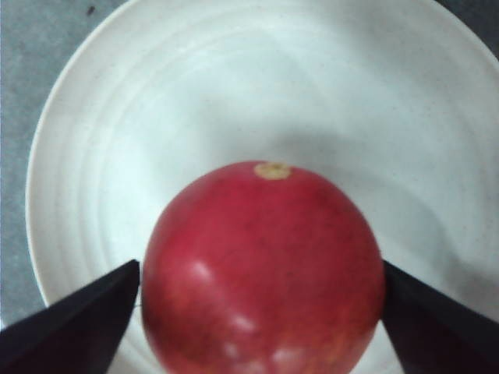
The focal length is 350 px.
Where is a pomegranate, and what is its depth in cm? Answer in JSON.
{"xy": [261, 273], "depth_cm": 8.1}
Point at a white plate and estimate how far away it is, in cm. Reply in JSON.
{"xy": [157, 93], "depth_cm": 15.2}
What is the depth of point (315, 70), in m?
0.14
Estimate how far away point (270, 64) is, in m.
0.15
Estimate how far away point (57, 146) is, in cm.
14.7
